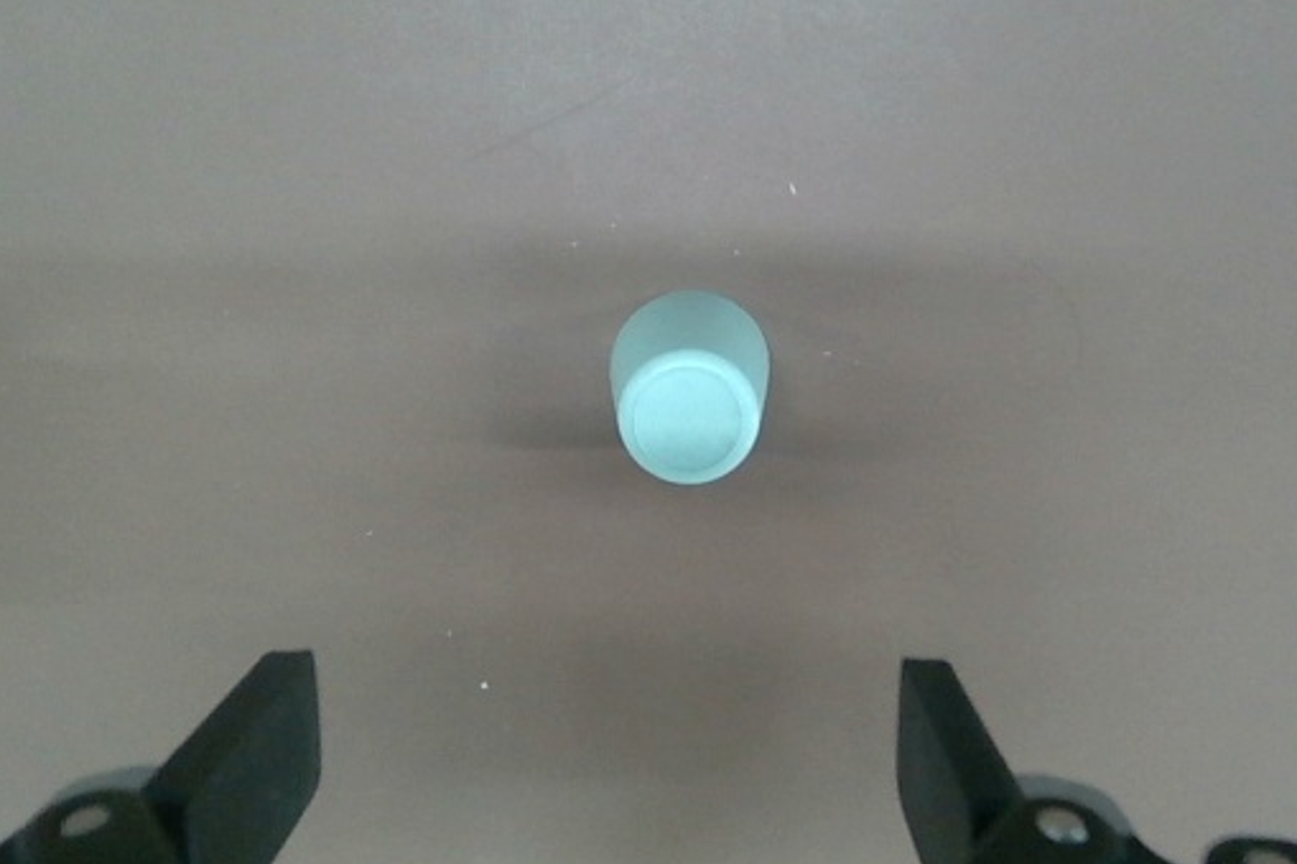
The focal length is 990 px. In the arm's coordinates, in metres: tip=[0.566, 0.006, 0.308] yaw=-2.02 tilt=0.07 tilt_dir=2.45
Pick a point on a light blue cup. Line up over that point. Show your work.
Light blue cup: pixel (691, 355)
Where the gripper would land: (659, 369)
Offset right in the picture ≈ 0.013 m
Offset up in the picture ≈ 0.005 m
Picture right, in the arm's axes = (cos(yaw), sin(yaw)) = (cos(-2.02), sin(-2.02)) = (-0.434, -0.901)
Picture up, in the arm's axes = (-sin(yaw), cos(yaw)) = (0.901, -0.434)
Move = offset right × picture right + offset up × picture up = 0.013 × (-0.434, -0.901) + 0.005 × (0.901, -0.434) = (-0.001, -0.014) m
Target = tip + move = (0.566, 0.006) + (-0.001, -0.014) = (0.565, -0.008) m
Distance to move = √((-0.001)² + (-0.014)²) = 0.014 m
Lined up before the move (within 0.02 m)? 0.014 < 0.02, so yes
